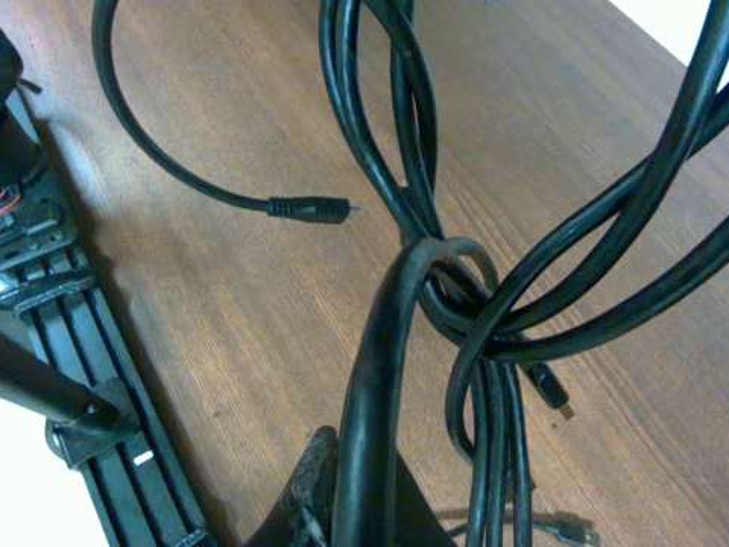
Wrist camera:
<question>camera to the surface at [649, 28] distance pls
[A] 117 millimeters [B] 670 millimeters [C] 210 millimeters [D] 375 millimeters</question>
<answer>B</answer>
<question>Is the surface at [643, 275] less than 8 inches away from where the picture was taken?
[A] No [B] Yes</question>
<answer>A</answer>
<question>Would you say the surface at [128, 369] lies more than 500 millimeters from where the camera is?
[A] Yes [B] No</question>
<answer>B</answer>
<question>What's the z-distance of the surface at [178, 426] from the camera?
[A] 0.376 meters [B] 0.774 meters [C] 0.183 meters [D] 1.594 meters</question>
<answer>A</answer>
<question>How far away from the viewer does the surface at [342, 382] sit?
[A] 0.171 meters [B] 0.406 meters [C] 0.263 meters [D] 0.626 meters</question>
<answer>B</answer>
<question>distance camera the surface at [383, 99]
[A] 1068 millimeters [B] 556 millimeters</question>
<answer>B</answer>
